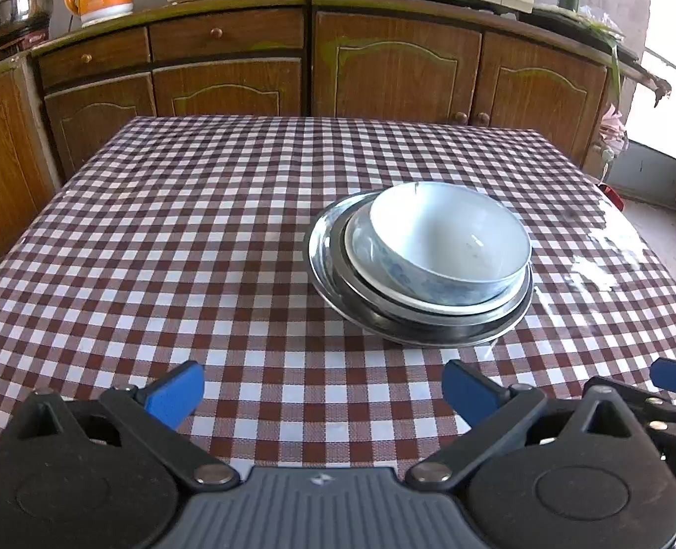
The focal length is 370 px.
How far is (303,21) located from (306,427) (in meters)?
0.78

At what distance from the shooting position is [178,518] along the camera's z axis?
0.05 metres

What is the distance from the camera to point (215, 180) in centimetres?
45.9

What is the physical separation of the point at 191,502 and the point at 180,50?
89.8 cm

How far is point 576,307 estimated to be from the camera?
32.0cm

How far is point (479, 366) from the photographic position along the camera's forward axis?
265 mm

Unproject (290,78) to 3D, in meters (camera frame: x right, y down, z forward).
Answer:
(-0.104, -0.444, 0.749)

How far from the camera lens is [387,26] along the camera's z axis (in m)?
0.66

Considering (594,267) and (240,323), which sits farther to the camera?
(594,267)

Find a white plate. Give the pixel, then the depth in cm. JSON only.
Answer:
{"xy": [361, 250], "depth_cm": 29.5}

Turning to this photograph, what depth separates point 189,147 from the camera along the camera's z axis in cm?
54.0

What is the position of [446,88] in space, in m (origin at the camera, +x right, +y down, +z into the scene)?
(0.254, -0.427, 0.747)

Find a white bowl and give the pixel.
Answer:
[449, 250]

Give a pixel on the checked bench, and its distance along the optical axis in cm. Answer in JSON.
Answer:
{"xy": [176, 238], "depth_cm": 37.0}

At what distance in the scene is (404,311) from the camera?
0.864 ft

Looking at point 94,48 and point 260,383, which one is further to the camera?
point 94,48

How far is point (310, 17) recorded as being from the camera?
0.66 m

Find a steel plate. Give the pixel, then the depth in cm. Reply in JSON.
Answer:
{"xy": [320, 258], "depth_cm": 31.5}

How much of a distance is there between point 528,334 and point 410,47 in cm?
67.8

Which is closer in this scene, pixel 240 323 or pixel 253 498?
pixel 253 498

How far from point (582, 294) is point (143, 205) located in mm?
526
